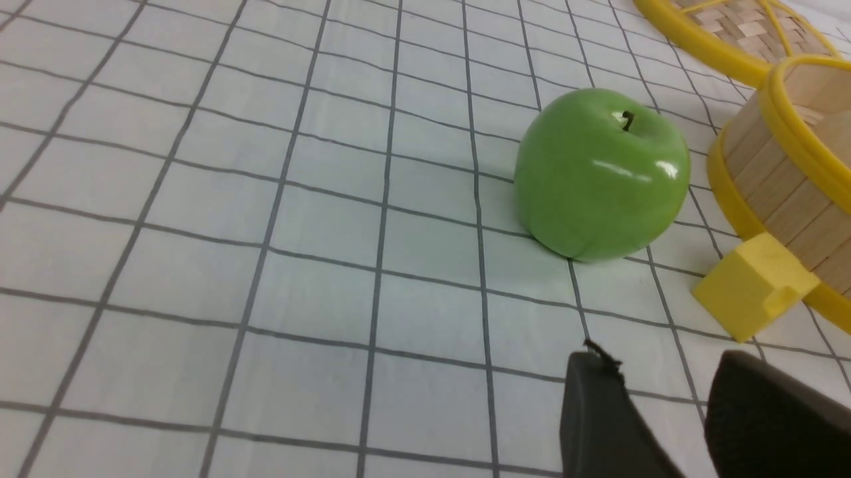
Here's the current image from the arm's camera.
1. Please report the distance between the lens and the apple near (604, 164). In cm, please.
25.3 cm
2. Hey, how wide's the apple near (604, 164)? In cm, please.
7.7 cm
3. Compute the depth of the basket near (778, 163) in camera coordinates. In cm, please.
33.5 cm
